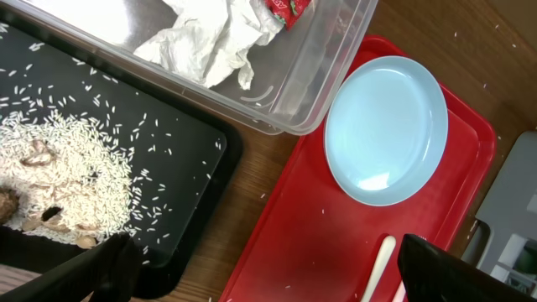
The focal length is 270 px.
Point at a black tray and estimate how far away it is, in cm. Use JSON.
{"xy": [34, 254], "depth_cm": 25.1}
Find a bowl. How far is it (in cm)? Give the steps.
Location: (387, 122)
Edges: (386, 56), (386, 205)
Span in the image = 205 − 56 = 149 px
Physical span ≈ 18.6 cm
Distance from the camera = focal length × physical span ÷ span in the image = 270 × 18.6 ÷ 149 = 33.7 cm
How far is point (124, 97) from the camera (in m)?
0.259
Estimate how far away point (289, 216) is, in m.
0.331
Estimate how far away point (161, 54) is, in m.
0.223
